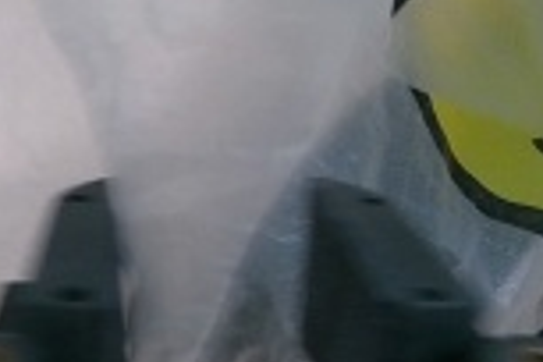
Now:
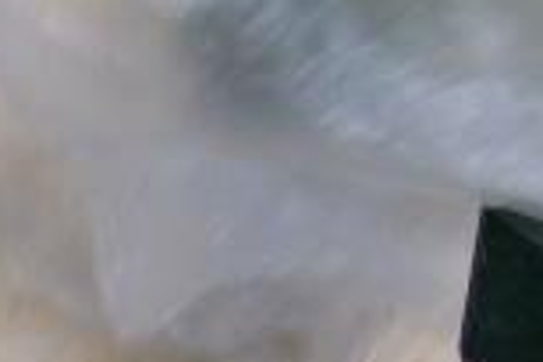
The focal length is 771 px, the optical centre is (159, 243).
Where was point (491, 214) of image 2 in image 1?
on the gripper
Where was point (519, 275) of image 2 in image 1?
on the gripper
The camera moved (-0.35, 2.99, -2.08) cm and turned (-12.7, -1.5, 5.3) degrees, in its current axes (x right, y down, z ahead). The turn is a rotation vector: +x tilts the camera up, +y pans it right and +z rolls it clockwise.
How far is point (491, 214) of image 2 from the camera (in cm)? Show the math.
Match in image 1: it moves with the camera, so can't triangulate
Depth by eye ≈ 9.8 cm
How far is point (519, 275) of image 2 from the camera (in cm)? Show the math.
Match in image 1: it moves with the camera, so can't triangulate
Depth by eye ≈ 9.2 cm
